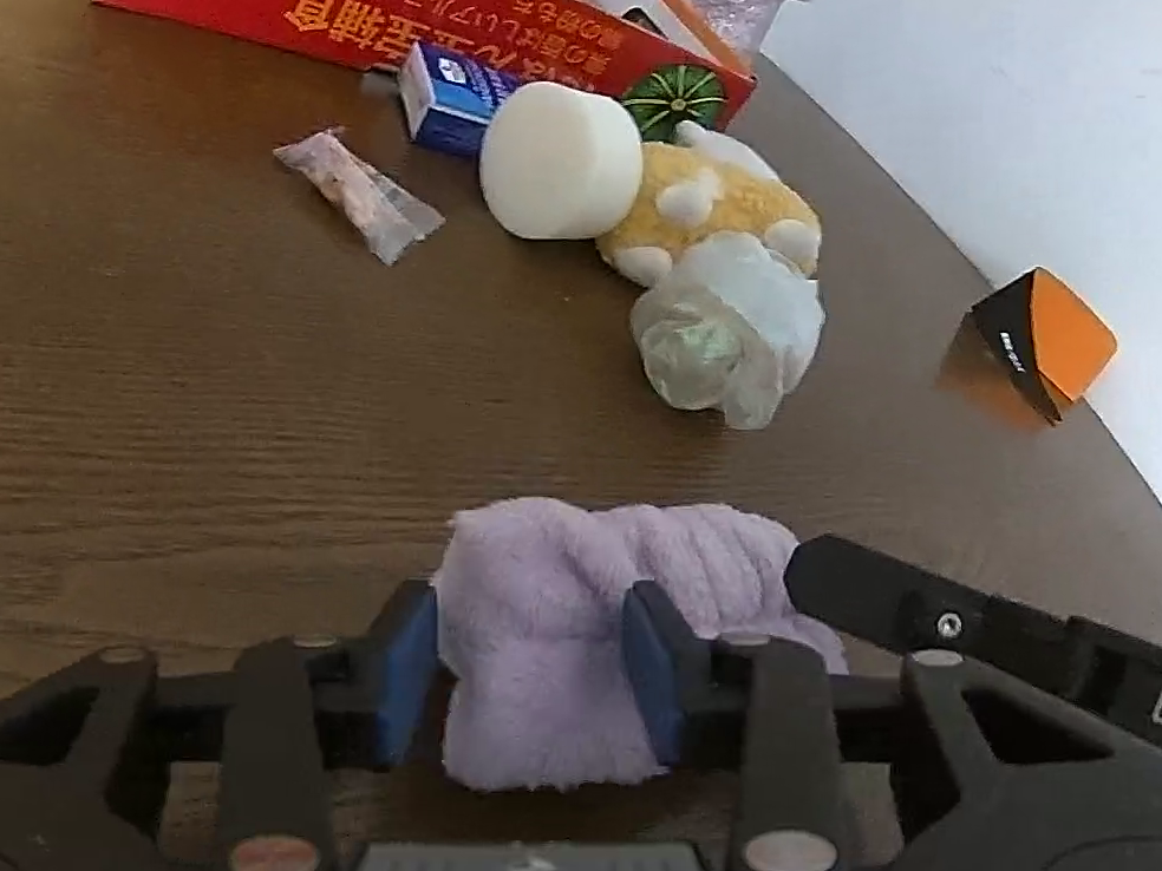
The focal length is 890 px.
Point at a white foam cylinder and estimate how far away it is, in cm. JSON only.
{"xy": [560, 162], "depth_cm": 31.8}
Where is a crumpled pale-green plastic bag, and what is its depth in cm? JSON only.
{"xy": [719, 339], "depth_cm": 28.4}
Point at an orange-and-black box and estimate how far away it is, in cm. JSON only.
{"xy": [1032, 351], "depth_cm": 57.5}
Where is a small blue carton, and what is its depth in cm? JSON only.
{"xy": [454, 97], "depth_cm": 34.8}
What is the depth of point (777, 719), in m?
0.079
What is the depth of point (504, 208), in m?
0.337
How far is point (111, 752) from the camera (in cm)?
7.0
